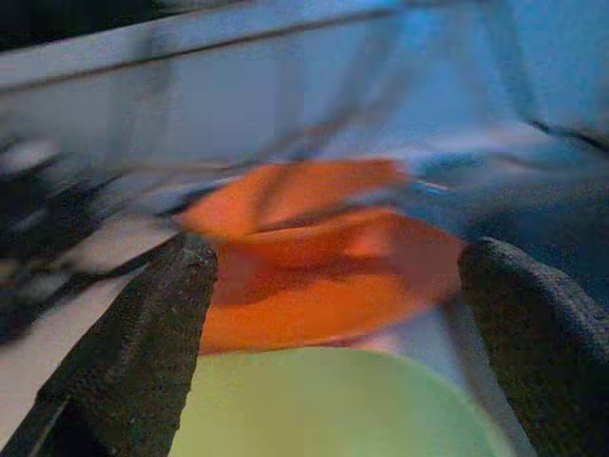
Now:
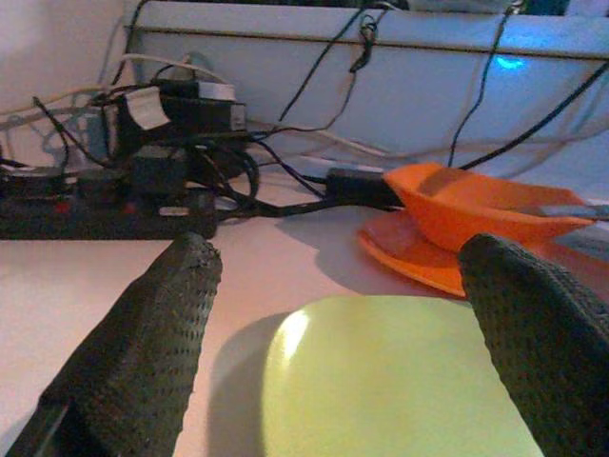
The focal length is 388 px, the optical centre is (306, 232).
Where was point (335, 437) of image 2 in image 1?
out of view
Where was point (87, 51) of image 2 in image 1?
out of view
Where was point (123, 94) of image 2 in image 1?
out of view
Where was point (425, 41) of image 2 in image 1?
[219, 40]
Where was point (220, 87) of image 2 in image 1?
[25, 152]
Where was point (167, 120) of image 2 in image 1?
out of view
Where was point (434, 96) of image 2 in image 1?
[250, 93]
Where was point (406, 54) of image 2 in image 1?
[207, 58]
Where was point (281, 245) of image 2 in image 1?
hidden
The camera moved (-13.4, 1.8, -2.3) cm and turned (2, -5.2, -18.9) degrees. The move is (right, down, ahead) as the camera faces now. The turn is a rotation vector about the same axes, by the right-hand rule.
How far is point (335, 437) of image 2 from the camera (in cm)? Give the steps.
In image 1: out of view, so can't triangulate
Depth by eye ≈ 17.0 cm
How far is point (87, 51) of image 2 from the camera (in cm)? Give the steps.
In image 1: out of view, so can't triangulate
Depth by eye ≈ 53.9 cm
